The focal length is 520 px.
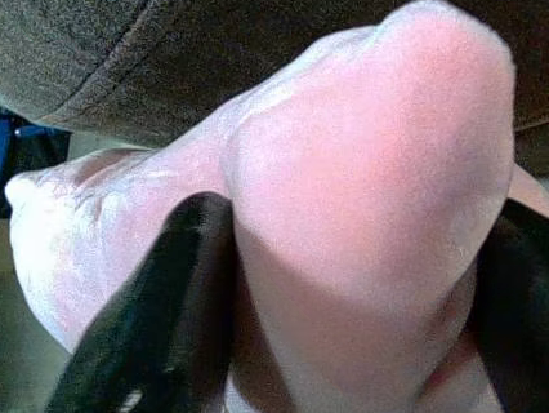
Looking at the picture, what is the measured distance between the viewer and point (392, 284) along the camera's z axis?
0.068 meters

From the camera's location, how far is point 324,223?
0.224ft

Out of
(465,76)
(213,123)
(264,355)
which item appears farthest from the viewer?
(213,123)

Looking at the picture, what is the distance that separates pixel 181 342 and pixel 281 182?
0.080 ft

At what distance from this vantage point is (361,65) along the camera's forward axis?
0.221 ft

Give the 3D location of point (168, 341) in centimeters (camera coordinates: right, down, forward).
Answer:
(-1.3, 1.6, 6.5)

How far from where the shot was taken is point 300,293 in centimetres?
7.3

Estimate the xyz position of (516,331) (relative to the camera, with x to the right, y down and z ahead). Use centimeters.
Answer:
(3.4, 1.7, 7.1)

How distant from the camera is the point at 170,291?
0.070m

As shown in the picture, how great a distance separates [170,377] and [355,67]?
45 mm

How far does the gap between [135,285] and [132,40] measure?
0.322 ft

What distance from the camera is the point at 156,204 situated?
0.141 meters

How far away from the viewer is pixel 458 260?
0.227 ft

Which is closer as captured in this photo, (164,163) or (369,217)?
(369,217)

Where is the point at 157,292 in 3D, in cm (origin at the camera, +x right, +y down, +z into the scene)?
(-1.5, 1.1, 7.0)

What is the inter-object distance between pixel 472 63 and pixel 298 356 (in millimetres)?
48

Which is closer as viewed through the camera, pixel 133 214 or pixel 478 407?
pixel 478 407

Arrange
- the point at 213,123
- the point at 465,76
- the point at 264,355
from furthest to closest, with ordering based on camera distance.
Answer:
1. the point at 213,123
2. the point at 264,355
3. the point at 465,76

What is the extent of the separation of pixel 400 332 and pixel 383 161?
0.082 ft

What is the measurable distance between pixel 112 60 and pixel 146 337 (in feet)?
0.373

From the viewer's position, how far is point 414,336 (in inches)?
2.91

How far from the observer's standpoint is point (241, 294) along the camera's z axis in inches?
3.24
